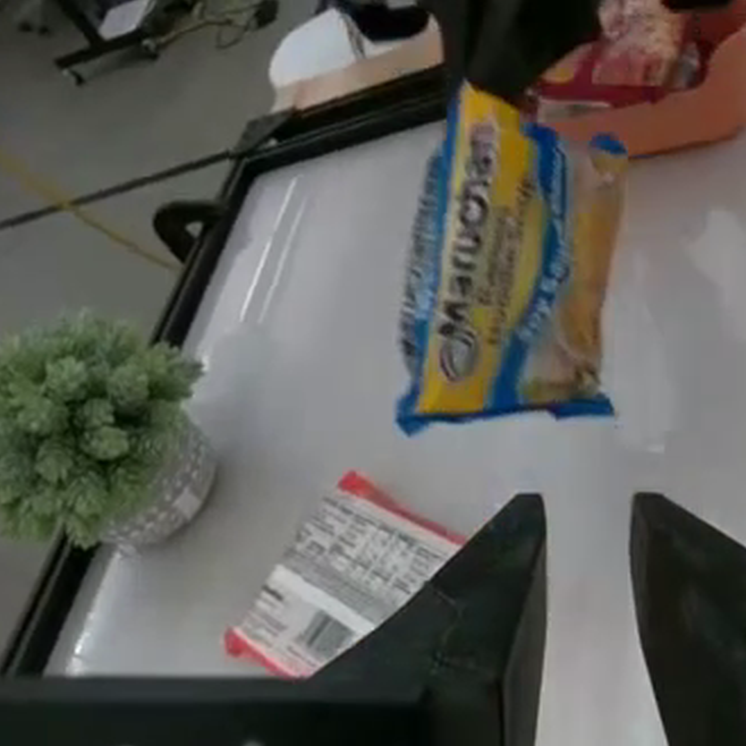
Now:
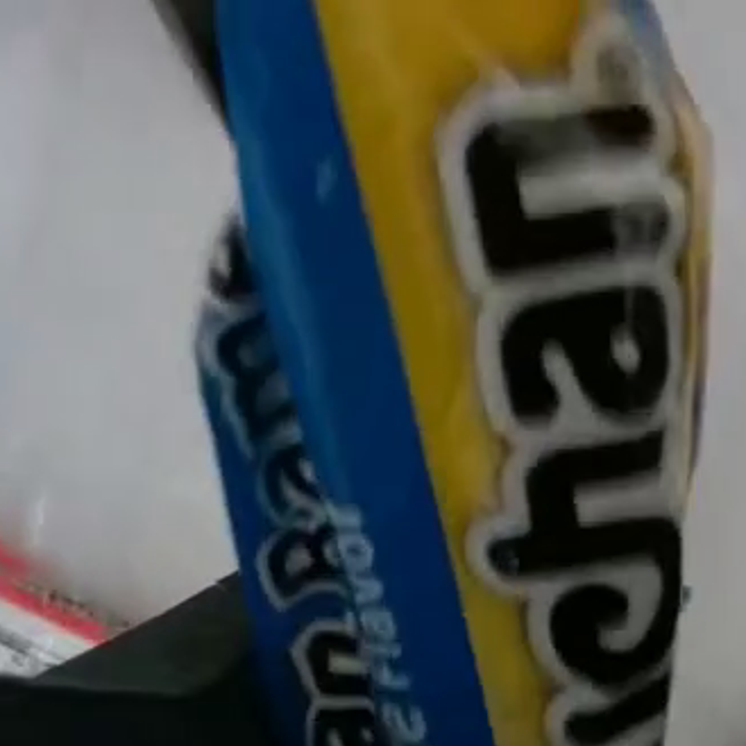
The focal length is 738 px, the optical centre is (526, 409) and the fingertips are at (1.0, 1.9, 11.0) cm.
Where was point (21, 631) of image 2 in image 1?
[408, 532]
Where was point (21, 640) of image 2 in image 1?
[410, 537]
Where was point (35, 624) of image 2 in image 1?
[413, 528]
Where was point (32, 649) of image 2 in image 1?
[416, 542]
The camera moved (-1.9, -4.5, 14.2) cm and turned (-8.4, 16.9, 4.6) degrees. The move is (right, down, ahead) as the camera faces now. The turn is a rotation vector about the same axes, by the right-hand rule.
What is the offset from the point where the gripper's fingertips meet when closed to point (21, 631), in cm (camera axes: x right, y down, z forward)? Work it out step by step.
Match in image 1: (408, 532)
Lens distortion: small
With the camera's turn undone = (408, 532) rotated by (8.4, -16.9, -4.6) degrees = (177, 447)
Shift in y = 447 − 631 = -184 px
Pixels from centre = 447 − 409 = 38 px
Depth = (focal length × move down − pixels from centre × move ahead) ÷ shift = (738 × (-4.5) − 38 × 14.2) ÷ (-184) = (-3321 − 539.6) ÷ (-184) = -3860.6 ÷ (-184) = 21.0 cm
Right of the camera ≈ -14.6 cm
Down from the camera ≈ 6.4 cm
Offset = (right, down, depth) − fingertips = (-14.6, 6.4, 21.0) − (1.0, 1.9, 11.0) = (-15.6, 4.5, 10.0) cm
Would closing now pinch that exact spot? no
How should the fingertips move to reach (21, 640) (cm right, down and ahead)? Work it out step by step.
Match in image 1: (410, 537)
Lens distortion: small
With the camera's turn undone = (410, 537) rotated by (8.4, -16.9, -4.6) degrees = (180, 452)
Shift in y = 452 − 640 = -188 px
Pixels from centre = 452 − 409 = 43 px
Depth = (focal length × move down − pixels from centre × move ahead) ÷ shift = (738 × (-4.5) − 43 × 14.2) ÷ (-188) = (-3321 − 610.6) ÷ (-188) = -3931.6 ÷ (-188) = 20.9 cm
Right of the camera ≈ -14.5 cm
Down from the camera ≈ 6.6 cm
Offset = (right, down, depth) − fingertips = (-14.5, 6.6, 20.9) − (1.0, 1.9, 11.0) = (-15.5, 4.7, 9.9) cm
Would closing now pinch that exact spot? no
